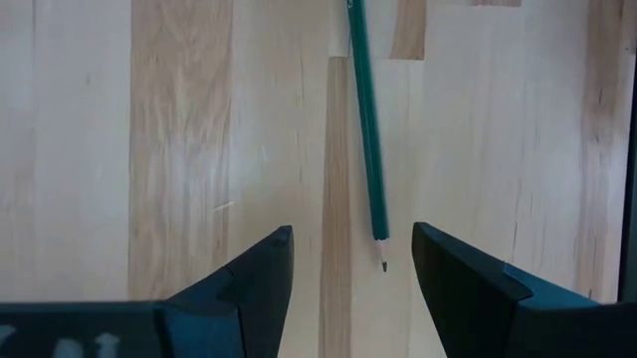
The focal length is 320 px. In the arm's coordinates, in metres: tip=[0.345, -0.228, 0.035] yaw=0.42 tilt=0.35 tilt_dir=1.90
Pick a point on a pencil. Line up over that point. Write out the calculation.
Pencil: at (383, 224)
Going straight down, the gripper lands at: (341, 224)
Offset right in the picture ≈ 0.020 m
Offset up in the picture ≈ 0.000 m
Picture right, in the arm's axes = (cos(yaw), sin(yaw)) = (cos(0.42), sin(0.42)) = (0.913, 0.408)
Picture up, in the arm's axes = (-sin(yaw), cos(yaw)) = (-0.408, 0.913)
Move = offset right * picture right + offset up * picture up = 0.020 * (0.913, 0.408) + 0.000 * (-0.408, 0.913) = (0.018, 0.008) m
Target = tip + move = (0.345, -0.228) + (0.018, 0.008) = (0.363, -0.220) m
Length of the move = sqrt(0.018^2 + 0.008^2) = 0.01970 m
Lined up before the move (within 0.02 m)? 0.01970 < 0.02, so yes
